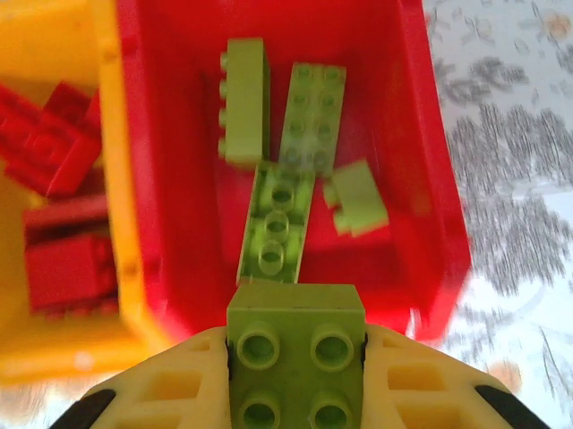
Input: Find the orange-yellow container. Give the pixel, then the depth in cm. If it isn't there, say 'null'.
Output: column 108, row 161, 13.8 cm
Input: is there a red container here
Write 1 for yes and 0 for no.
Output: 1
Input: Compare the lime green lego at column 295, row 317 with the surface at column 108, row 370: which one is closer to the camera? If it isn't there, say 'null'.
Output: The closer one is the lime green lego at column 295, row 317.
